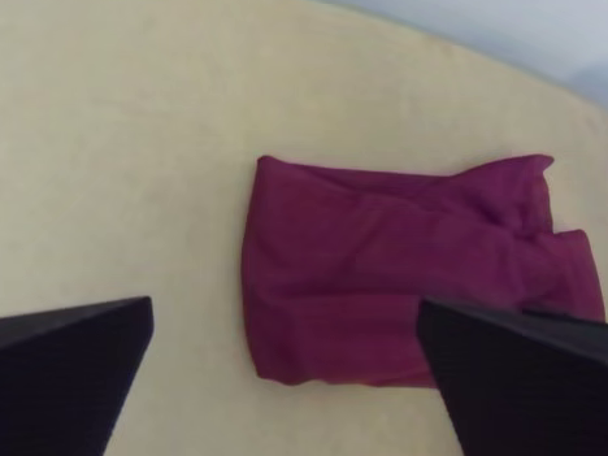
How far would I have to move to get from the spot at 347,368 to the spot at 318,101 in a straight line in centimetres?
about 19.9 centimetres

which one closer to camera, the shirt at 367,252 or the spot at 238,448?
the spot at 238,448

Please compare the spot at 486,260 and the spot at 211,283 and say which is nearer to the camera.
the spot at 211,283

